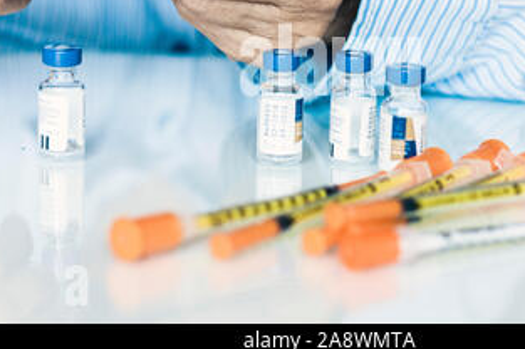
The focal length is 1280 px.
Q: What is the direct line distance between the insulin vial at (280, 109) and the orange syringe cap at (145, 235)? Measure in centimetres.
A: About 11.5 centimetres.
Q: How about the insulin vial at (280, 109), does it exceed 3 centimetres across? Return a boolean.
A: False
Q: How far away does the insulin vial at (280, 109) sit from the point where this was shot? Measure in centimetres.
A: About 54.1 centimetres.
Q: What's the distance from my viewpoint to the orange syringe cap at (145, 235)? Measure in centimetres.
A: About 44.3 centimetres.
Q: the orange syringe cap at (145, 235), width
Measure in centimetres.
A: About 1.3 centimetres.
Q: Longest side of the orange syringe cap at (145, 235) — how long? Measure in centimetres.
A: About 2.5 centimetres.
